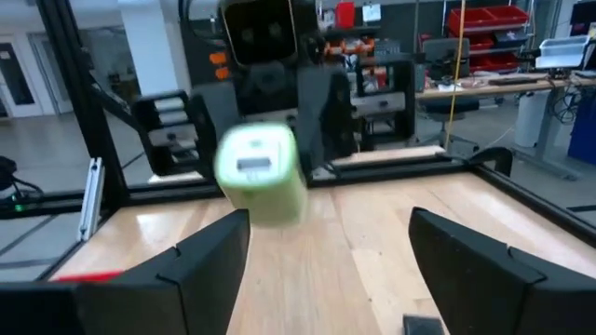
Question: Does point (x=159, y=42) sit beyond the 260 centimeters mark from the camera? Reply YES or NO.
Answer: YES

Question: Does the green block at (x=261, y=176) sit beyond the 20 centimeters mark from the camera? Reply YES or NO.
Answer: NO

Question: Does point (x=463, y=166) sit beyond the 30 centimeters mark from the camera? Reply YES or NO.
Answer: YES

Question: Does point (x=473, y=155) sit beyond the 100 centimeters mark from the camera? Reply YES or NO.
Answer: NO

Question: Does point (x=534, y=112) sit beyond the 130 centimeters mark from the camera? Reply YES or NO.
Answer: YES

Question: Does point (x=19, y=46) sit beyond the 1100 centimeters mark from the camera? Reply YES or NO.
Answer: NO

